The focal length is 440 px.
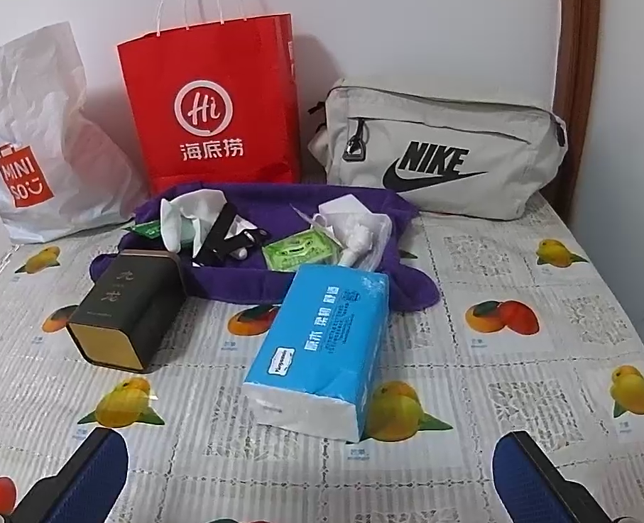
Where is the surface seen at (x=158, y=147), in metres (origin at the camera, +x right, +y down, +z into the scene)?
(-0.242, -0.176, 0.610)

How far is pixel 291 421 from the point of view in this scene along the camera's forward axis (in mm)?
328

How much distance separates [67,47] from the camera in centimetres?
47.8

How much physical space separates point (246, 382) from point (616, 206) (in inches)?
25.50

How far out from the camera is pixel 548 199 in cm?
76.9

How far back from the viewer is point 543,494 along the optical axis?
78 mm

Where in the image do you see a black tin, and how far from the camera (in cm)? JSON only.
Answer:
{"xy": [128, 316], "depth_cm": 37.1}

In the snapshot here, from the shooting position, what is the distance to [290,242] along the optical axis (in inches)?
19.93

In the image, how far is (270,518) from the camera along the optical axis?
0.27 metres

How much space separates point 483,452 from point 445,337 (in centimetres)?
13.1

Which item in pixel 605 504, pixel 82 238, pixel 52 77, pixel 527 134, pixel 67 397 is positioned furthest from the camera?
pixel 82 238

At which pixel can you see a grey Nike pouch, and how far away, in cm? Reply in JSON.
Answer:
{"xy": [437, 160], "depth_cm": 57.2}

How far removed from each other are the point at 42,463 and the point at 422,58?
75.7 centimetres

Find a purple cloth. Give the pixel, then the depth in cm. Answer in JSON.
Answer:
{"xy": [220, 283], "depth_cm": 46.2}

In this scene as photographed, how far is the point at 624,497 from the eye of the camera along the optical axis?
0.25 metres

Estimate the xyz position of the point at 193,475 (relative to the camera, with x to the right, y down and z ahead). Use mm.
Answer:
(-101, 165, 301)

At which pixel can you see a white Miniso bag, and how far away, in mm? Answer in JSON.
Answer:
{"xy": [33, 145], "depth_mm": 491}

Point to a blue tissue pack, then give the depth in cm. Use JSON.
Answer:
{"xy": [320, 348], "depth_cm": 33.3}

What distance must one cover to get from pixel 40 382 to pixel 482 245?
1.808 feet

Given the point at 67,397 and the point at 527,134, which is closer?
the point at 67,397

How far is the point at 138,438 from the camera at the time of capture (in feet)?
1.08

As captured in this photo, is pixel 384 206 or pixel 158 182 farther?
pixel 158 182

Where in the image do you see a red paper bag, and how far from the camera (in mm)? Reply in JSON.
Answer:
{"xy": [214, 110], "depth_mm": 572}
